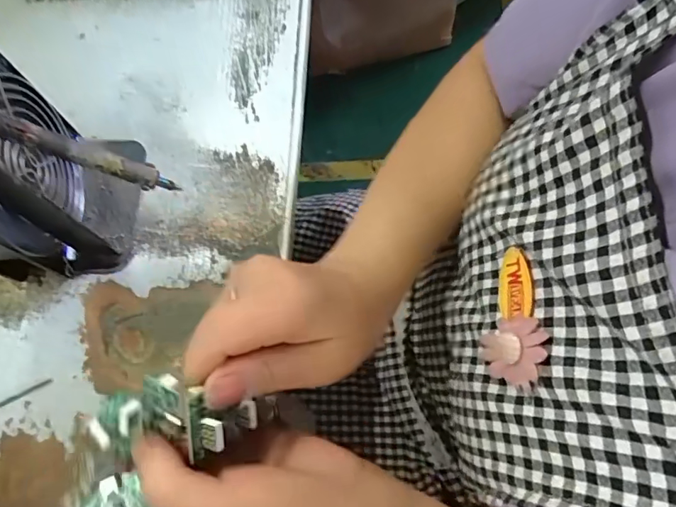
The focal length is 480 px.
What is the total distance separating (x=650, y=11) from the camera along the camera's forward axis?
22.3cm

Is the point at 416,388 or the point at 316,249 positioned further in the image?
the point at 316,249

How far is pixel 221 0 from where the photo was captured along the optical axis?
1.395 feet

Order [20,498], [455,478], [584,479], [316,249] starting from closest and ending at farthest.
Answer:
[584,479], [20,498], [455,478], [316,249]

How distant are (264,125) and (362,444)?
0.296 m

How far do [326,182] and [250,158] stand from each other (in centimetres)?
75.0

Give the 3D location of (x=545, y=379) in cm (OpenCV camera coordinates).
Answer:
(9.1, 5.6, 21.5)

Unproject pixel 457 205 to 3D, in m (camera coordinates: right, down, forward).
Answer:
(0.074, -0.029, 0.313)

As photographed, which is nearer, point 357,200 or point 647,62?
point 647,62

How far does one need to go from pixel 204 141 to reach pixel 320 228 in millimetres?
253

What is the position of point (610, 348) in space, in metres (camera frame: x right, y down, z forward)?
(0.111, 0.040, 0.204)

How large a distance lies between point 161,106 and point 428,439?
356mm

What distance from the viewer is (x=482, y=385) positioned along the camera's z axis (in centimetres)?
24.9

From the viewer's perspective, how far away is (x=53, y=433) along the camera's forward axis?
0.312m

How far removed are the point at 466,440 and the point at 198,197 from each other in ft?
0.823

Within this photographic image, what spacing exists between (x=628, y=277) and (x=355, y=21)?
100.8 centimetres

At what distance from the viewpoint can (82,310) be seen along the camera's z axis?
1.116 feet

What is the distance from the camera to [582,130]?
0.714ft

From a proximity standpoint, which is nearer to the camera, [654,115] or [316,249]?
[654,115]

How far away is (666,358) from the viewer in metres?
0.176

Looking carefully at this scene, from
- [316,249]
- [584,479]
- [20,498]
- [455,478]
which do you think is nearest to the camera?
[584,479]

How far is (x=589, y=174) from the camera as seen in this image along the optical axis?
215 mm

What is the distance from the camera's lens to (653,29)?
218 mm
